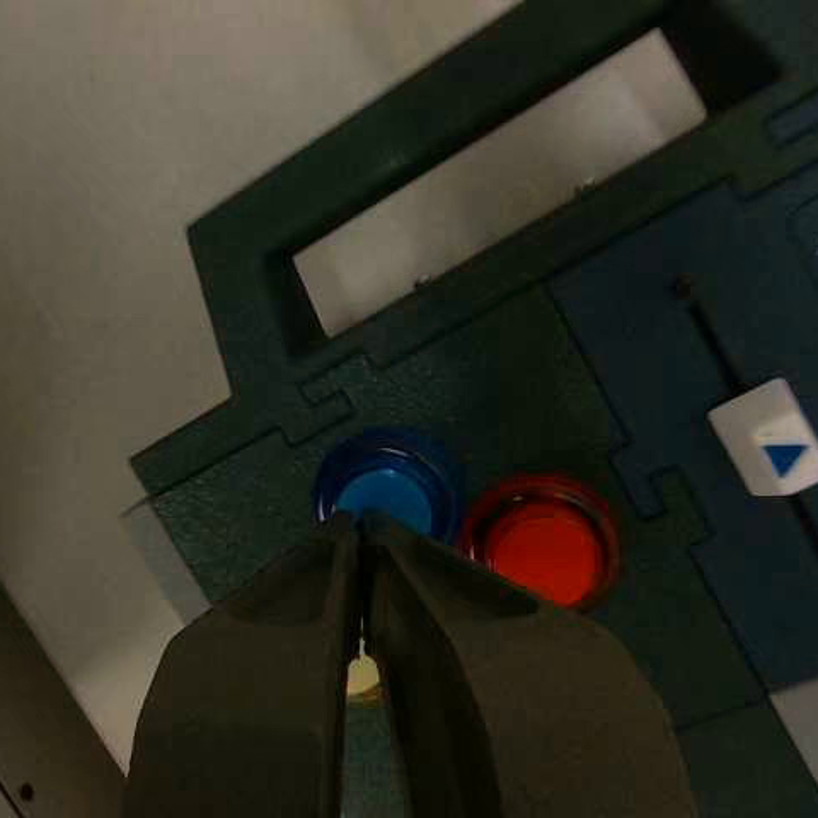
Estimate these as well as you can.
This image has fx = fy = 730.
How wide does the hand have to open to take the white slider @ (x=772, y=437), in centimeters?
1.4 cm
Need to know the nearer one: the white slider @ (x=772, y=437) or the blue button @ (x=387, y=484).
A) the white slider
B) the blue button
A
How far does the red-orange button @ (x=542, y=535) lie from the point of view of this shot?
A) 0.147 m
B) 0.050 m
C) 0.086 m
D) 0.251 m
A
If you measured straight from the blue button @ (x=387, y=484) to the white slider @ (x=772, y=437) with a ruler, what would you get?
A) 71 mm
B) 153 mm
A
